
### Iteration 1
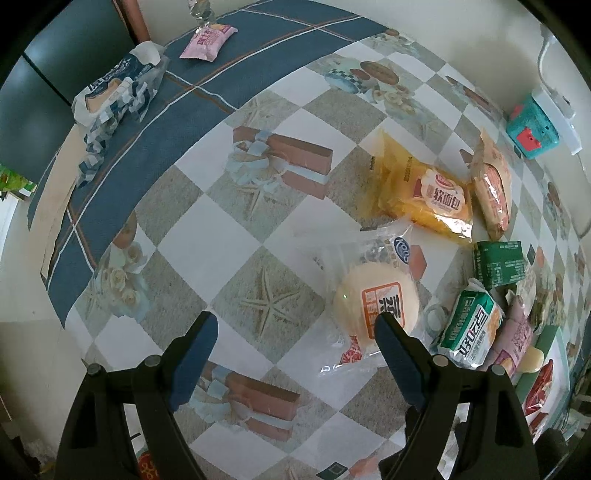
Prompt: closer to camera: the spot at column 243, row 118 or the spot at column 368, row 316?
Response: The spot at column 368, row 316.

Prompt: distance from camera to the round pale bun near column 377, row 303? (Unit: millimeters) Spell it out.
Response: One hundred twenty-one millimetres.

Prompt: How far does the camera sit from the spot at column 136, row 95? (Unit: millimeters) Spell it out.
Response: One hundred fifty-five millimetres.

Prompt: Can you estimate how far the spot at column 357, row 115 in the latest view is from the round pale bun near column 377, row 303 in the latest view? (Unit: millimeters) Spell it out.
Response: One hundred eighty-four millimetres.


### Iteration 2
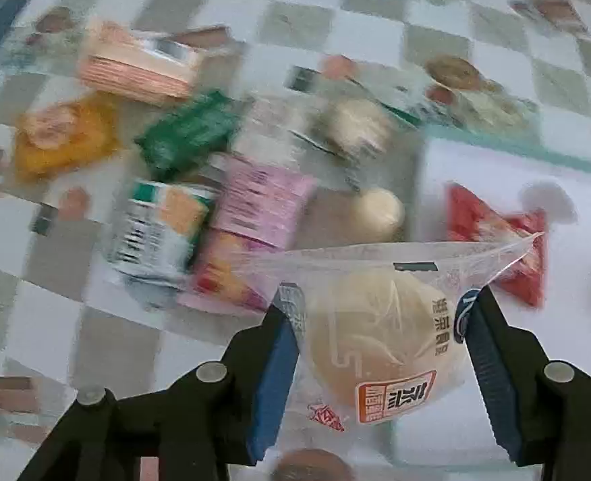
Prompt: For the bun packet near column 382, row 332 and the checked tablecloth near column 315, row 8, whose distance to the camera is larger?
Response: The checked tablecloth.

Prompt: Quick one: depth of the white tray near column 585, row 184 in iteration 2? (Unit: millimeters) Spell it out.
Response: Two hundred ninety millimetres.


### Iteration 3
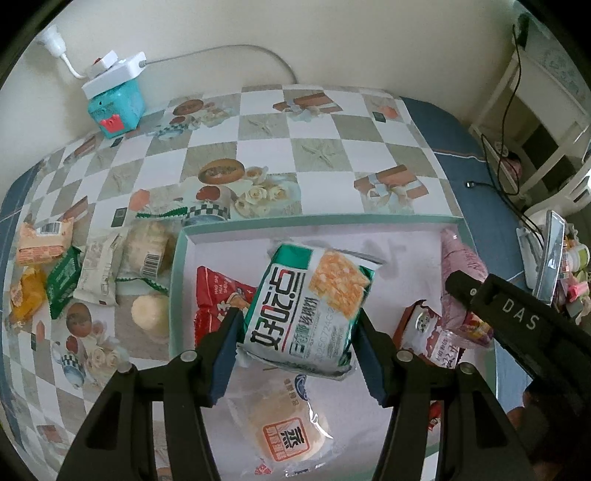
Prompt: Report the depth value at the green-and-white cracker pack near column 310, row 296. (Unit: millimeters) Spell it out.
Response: One hundred two millimetres.


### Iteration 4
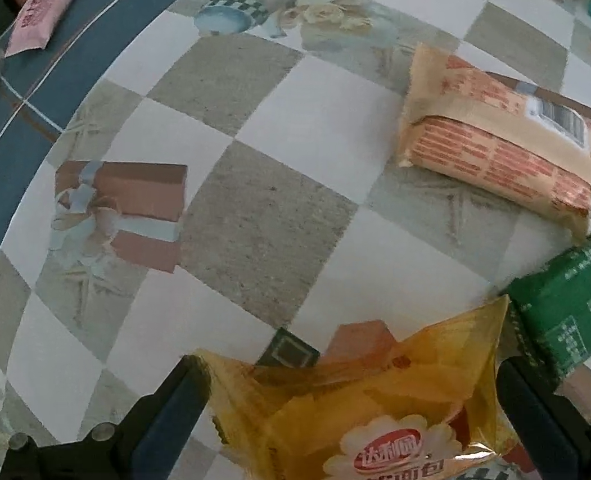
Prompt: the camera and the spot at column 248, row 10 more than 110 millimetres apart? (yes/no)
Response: Yes.


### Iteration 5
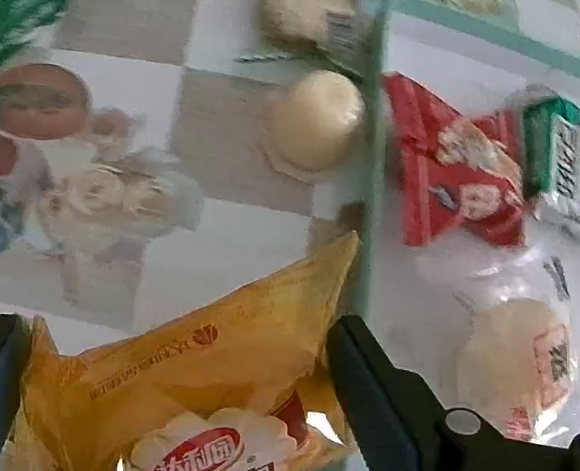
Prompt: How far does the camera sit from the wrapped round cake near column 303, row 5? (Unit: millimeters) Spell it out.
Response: Two hundred twenty-five millimetres.


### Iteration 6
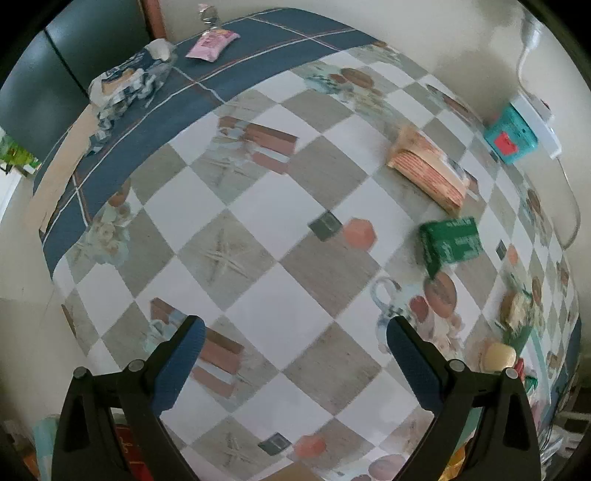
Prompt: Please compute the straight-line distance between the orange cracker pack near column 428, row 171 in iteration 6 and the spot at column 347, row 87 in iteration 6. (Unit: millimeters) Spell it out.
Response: One hundred sixty-two millimetres.

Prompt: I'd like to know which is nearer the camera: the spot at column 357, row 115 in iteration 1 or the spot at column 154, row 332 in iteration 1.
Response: The spot at column 154, row 332 in iteration 1.

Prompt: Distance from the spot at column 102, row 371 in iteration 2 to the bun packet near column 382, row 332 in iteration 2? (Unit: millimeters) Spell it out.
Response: Two hundred forty-one millimetres.

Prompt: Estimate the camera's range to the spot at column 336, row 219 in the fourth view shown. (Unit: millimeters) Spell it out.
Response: One hundred forty-six millimetres.

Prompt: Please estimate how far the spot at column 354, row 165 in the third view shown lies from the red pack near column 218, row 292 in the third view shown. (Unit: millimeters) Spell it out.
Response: Two hundred twelve millimetres.

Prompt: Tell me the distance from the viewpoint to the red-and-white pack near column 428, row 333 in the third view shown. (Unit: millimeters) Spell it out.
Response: One hundred sixty-one millimetres.

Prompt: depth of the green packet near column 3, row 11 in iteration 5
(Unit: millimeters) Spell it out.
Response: One hundred eighty-five millimetres.

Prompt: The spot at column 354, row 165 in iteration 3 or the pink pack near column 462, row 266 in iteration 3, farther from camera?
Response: The spot at column 354, row 165 in iteration 3.

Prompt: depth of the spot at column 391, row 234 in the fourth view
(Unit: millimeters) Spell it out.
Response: One hundred forty-two millimetres.

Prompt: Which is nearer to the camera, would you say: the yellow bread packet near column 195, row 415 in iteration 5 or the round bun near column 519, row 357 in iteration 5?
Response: The yellow bread packet.

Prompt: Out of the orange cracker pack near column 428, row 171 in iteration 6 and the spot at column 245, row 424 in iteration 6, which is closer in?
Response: The spot at column 245, row 424 in iteration 6.

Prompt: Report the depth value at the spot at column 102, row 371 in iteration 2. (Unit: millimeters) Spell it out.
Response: Two hundred sixty-six millimetres.

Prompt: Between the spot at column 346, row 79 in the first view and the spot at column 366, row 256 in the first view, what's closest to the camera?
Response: The spot at column 366, row 256 in the first view.

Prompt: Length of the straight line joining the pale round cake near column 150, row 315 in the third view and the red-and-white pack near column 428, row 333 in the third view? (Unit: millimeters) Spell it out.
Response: Two hundred twenty-eight millimetres.

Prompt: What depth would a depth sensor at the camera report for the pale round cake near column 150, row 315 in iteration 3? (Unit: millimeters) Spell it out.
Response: One hundred forty-six millimetres.

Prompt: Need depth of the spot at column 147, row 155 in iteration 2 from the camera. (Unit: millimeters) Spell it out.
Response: Two hundred eighty-seven millimetres.

